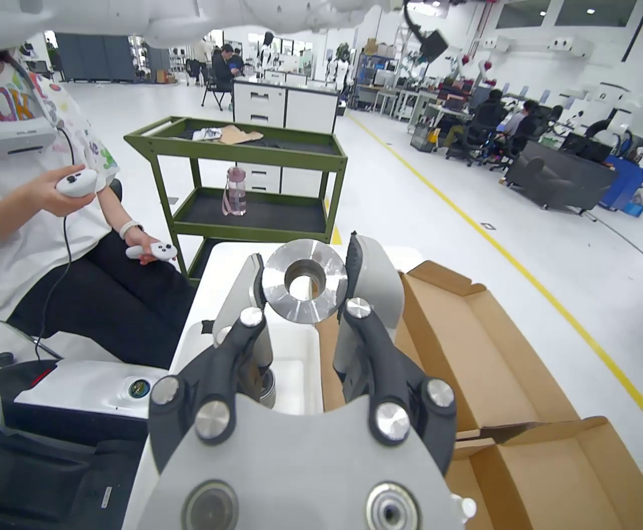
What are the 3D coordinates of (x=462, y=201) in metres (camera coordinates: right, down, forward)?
(1.518, -0.527, 2.389)

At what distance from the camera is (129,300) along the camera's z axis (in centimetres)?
64.8

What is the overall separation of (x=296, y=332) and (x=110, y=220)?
66.1 cm

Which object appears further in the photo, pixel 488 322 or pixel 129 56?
pixel 129 56

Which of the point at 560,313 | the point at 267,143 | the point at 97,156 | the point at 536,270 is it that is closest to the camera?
the point at 97,156

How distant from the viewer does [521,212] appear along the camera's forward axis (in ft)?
7.71

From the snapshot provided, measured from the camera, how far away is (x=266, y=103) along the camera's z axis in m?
1.56

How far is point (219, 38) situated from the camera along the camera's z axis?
4495 mm

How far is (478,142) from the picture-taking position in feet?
11.27

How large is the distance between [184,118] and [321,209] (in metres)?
0.71

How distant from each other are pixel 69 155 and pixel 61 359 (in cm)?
55.6

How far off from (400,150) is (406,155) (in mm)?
223

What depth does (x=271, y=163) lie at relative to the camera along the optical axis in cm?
78.9

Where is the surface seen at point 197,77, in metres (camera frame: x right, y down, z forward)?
(-2.388, -3.601, 4.756)

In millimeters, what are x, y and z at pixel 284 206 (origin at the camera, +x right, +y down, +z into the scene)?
(-150, -235, 1213)

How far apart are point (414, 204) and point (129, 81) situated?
6.33m

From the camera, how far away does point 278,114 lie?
1.60 meters

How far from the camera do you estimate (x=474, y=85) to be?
12.782 feet

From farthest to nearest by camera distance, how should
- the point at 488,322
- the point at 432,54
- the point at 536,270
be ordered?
the point at 536,270 > the point at 488,322 > the point at 432,54

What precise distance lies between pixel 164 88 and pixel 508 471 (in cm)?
690.9

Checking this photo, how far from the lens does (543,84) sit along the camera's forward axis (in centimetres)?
405.8

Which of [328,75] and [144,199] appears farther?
[328,75]

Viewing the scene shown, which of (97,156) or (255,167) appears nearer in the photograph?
(97,156)
